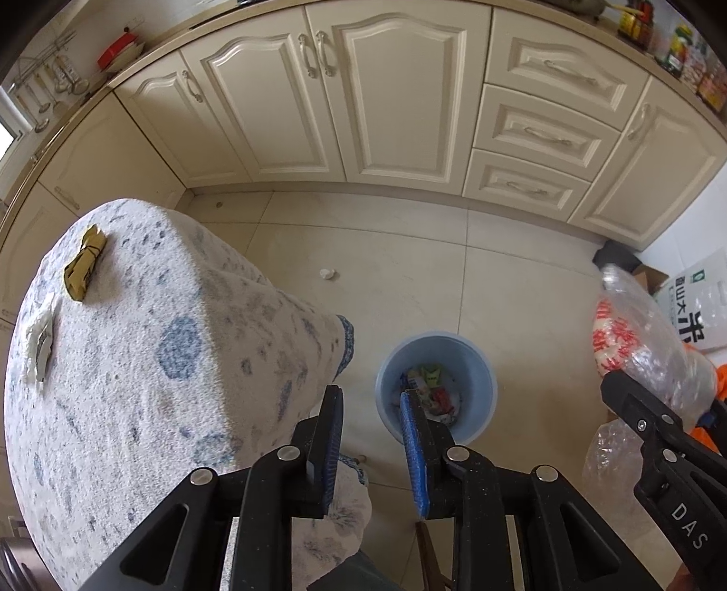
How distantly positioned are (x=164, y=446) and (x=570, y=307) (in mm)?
1069

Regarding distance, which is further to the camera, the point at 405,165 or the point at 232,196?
the point at 232,196

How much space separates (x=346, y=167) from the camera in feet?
3.06

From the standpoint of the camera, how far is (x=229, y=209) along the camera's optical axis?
114.9 centimetres

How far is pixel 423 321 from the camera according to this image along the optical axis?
859 millimetres

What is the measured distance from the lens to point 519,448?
67.6 cm

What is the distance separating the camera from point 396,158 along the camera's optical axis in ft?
2.78

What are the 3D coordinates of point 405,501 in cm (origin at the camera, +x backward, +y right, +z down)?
(-65.5, 11.4, 55.8)

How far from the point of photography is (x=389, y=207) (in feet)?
3.40

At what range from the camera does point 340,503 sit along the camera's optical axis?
0.863 ft

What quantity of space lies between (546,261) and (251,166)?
1.13 meters

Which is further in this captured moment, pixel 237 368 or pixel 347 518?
pixel 347 518

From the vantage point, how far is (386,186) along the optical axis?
0.99 meters

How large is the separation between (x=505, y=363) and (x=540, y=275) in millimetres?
340

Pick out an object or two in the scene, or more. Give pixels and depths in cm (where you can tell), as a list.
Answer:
- white crumpled scrap (40, 346)
- small white scrap (328, 274): 94.0 cm
- brown wrapper (85, 266)
- blue bin (437, 339): 59.7 cm

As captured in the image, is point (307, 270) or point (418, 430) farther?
point (307, 270)

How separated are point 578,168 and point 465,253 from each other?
1.573ft

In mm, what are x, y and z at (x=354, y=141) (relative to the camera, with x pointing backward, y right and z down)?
(-815, -29, -473)
